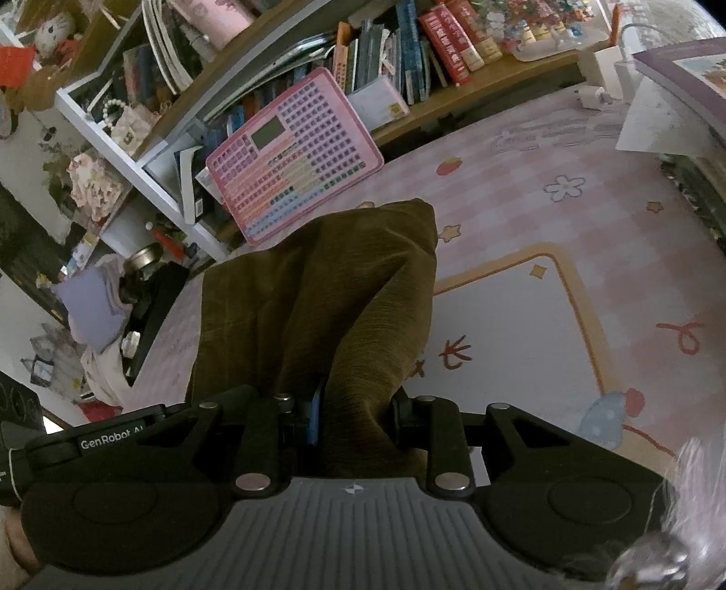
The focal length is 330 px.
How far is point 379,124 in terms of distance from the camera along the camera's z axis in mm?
523

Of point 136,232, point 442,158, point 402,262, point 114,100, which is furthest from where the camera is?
point 136,232

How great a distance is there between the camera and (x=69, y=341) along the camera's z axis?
2031 millimetres

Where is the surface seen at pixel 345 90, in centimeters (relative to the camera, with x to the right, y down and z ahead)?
(-1.0, -37.4, 51.4)

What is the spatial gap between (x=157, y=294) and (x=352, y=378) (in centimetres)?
85.5

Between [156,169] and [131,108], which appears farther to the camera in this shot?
[156,169]

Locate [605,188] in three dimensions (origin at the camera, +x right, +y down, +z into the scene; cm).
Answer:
(22.7, -10.2, 22.7)

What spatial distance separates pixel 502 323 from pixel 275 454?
0.204m

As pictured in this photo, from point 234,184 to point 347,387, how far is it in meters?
0.604

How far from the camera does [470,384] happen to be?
0.213m

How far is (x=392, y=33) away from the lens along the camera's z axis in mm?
431

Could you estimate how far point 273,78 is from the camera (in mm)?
511

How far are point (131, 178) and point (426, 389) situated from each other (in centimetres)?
73.6

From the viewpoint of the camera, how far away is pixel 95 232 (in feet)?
2.792

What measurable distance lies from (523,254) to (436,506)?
24.8 centimetres

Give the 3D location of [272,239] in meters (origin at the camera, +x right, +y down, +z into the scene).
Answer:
(-0.144, -0.117, 0.610)

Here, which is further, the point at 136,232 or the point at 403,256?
the point at 136,232

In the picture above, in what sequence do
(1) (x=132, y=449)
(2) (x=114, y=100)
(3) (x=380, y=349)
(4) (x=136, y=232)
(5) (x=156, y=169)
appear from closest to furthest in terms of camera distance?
(1) (x=132, y=449) → (3) (x=380, y=349) → (2) (x=114, y=100) → (5) (x=156, y=169) → (4) (x=136, y=232)

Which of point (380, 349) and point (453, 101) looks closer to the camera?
point (380, 349)

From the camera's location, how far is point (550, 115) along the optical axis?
0.339 m

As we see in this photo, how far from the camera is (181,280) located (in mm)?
862

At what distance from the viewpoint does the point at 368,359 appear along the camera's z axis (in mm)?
119

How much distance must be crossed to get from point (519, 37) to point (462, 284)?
1.448ft
